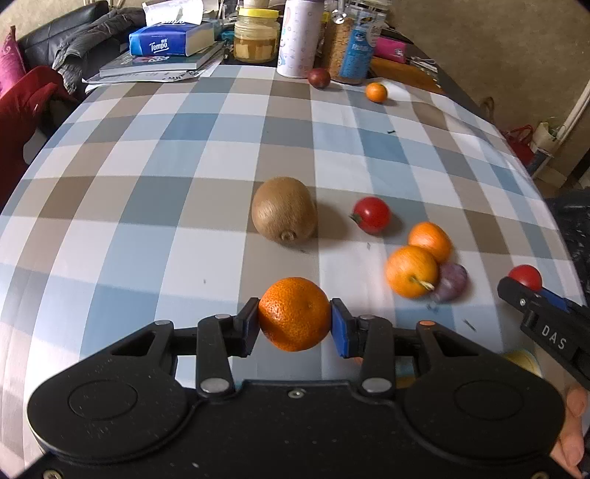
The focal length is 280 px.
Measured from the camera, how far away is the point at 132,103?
33.6 centimetres

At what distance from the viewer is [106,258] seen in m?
0.20

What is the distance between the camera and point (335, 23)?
1.076 feet

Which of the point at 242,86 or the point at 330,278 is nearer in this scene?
the point at 330,278

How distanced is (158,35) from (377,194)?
50.1 centimetres

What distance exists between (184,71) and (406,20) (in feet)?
4.57

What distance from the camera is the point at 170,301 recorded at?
192 millimetres

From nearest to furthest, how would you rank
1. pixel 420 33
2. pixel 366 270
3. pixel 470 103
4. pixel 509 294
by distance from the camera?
1. pixel 509 294
2. pixel 366 270
3. pixel 470 103
4. pixel 420 33

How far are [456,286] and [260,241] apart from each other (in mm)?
173

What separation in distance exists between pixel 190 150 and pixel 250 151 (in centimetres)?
7.0

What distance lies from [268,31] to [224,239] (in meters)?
0.41

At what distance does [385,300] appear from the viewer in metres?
0.22

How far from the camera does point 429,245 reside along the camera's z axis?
0.22m

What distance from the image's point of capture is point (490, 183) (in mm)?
345

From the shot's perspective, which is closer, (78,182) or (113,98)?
(78,182)

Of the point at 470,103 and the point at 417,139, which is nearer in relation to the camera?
the point at 417,139

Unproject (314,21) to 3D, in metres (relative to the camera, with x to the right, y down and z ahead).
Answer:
(0.028, -0.351, 0.337)

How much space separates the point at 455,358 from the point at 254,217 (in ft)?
0.57

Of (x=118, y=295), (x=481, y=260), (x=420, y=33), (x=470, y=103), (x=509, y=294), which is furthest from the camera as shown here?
(x=420, y=33)

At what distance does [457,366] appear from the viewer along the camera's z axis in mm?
61

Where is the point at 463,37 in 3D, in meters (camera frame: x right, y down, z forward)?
(0.992, -1.211, 1.066)

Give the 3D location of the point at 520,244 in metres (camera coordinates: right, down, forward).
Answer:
(0.306, 0.006, 0.285)

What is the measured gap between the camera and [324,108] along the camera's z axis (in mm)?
371
